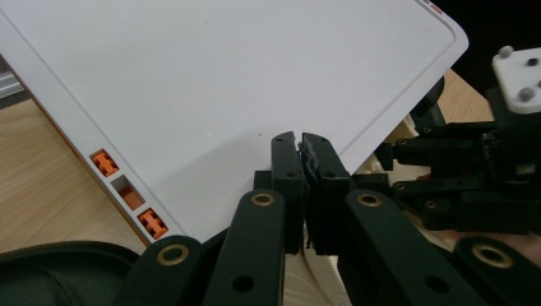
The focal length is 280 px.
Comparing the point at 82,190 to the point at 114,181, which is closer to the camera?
the point at 114,181

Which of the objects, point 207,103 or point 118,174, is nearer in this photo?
point 118,174

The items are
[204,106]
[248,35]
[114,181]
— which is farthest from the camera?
[248,35]

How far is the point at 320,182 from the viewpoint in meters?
0.078

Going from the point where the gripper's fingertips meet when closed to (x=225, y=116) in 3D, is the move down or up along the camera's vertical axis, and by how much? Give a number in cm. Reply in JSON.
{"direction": "up", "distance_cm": 2.1}

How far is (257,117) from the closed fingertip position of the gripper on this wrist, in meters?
0.028

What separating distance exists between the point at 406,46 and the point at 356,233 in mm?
152

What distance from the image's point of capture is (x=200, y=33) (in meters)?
0.131

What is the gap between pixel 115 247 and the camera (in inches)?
8.47

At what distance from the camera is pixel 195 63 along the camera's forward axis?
12.2cm

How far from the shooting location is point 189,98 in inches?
4.48

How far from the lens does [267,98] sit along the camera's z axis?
0.410 feet

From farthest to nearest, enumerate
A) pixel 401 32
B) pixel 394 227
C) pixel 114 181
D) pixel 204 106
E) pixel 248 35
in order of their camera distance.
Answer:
pixel 401 32 > pixel 248 35 > pixel 204 106 > pixel 114 181 > pixel 394 227

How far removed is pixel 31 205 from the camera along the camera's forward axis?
0.745 ft

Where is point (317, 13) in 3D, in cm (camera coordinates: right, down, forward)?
(2.8, -8.2, 16.3)

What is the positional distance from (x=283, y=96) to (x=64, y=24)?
96mm

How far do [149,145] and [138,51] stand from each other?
1.79 inches

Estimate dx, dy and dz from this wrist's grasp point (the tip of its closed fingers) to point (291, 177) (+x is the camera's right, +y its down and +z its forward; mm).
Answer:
(-4, 1, -35)

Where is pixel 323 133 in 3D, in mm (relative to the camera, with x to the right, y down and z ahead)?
(24, -9, 124)

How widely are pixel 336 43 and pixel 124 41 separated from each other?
10.7 centimetres

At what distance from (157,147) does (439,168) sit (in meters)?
0.198

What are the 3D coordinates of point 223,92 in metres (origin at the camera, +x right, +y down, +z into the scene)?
(-0.020, -0.026, 0.120)

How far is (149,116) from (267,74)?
0.057 meters

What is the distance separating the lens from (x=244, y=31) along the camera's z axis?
0.140 metres

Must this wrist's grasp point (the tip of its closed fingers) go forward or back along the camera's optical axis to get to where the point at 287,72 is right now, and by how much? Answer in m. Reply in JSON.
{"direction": "forward", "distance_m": 0.023}

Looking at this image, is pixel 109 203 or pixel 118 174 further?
pixel 109 203

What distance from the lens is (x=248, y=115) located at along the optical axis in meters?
0.118
